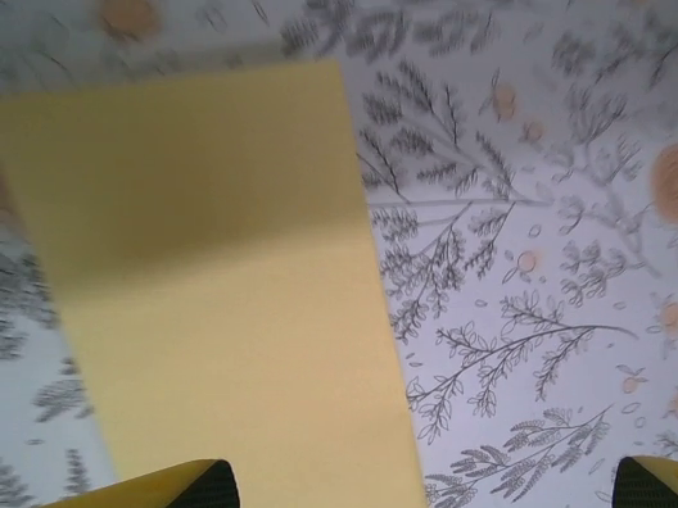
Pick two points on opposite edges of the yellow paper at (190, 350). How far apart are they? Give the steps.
Physical size ≈ 10.4 cm
Edge pixels: (81, 373), (386, 311)
Size in the image = √((386 - 81)² + (373 - 311)²) = 311 px
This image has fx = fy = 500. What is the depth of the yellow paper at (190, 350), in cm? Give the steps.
Distance = focal length × physical size / size in the image = 500 × 10.4 / 311 = 16.7 cm
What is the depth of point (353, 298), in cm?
19.0
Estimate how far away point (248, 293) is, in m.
0.175
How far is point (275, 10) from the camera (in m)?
0.167
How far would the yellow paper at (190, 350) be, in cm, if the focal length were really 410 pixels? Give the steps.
Distance = focal length × physical size / size in the image = 410 × 10.4 / 311 = 13.7 cm
